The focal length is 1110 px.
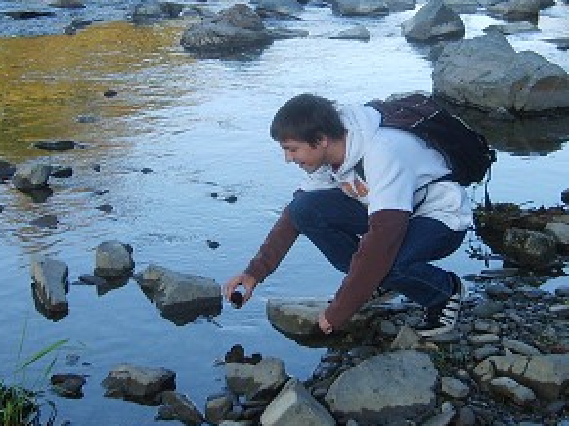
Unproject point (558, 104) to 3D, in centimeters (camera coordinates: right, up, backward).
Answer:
(291, 116, -1175)

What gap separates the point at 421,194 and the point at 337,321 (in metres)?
0.84

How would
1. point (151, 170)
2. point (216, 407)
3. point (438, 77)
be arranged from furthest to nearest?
point (438, 77) > point (151, 170) > point (216, 407)

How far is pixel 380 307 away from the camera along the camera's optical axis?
636cm

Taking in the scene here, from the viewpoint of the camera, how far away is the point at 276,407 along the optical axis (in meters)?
5.04

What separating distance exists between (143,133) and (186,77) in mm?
3292

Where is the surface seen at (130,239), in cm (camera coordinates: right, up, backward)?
(-107, -18, -765)

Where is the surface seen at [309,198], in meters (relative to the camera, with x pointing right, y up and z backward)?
(0.14, 0.08, -6.07)

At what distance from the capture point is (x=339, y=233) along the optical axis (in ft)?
20.2

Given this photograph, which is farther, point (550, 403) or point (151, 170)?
point (151, 170)

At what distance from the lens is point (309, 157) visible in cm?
551

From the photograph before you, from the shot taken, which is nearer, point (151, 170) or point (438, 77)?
point (151, 170)

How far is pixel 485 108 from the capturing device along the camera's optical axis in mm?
11877

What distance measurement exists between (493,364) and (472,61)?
726cm

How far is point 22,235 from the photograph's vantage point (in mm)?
7694

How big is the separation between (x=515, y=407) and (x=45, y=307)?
109 inches

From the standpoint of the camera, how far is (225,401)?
5.25 meters

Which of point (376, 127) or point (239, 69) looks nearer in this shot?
point (376, 127)

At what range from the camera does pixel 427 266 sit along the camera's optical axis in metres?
5.92

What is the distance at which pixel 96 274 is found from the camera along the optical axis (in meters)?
6.96

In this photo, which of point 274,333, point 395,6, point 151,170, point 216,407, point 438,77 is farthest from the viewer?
point 395,6

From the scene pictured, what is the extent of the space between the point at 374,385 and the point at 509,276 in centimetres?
203

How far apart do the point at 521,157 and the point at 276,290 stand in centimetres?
406
